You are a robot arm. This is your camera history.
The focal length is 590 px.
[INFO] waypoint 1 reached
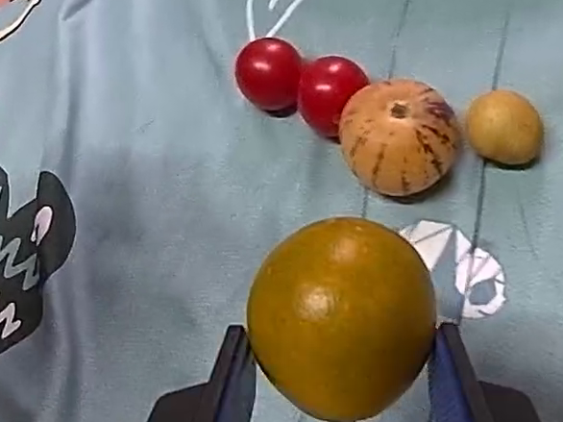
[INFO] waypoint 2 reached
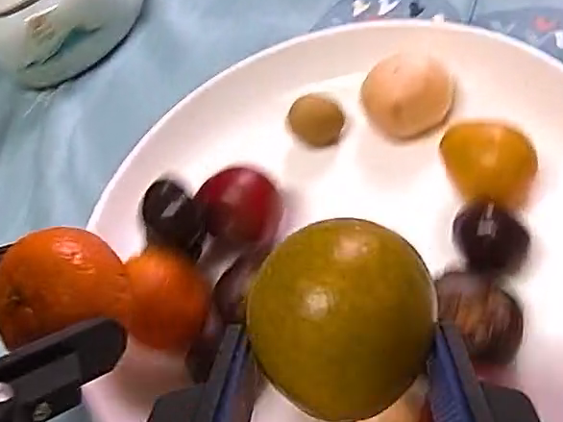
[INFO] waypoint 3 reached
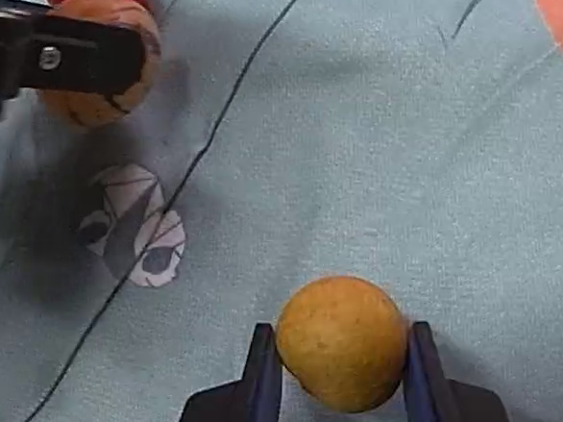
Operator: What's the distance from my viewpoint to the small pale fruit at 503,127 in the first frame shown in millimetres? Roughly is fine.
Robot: 194
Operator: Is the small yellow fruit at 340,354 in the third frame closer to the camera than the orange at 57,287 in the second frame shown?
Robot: yes
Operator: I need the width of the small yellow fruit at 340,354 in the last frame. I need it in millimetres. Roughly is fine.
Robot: 26
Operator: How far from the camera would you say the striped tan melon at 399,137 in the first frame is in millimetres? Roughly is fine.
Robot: 194
